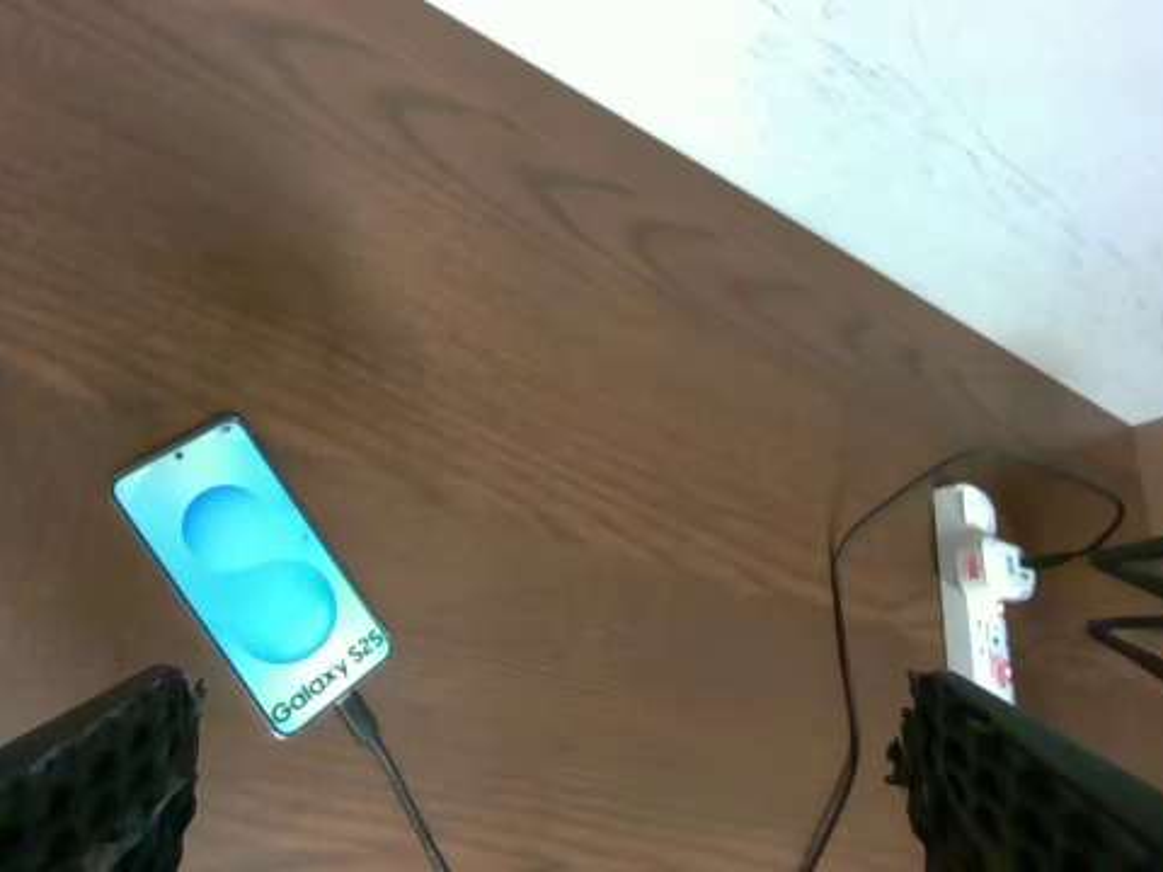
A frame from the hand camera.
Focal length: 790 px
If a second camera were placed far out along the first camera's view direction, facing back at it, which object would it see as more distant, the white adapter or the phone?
The phone
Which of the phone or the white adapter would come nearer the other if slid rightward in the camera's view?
The phone
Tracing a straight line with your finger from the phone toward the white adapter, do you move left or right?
Right
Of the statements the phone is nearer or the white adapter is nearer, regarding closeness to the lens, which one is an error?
The white adapter is nearer
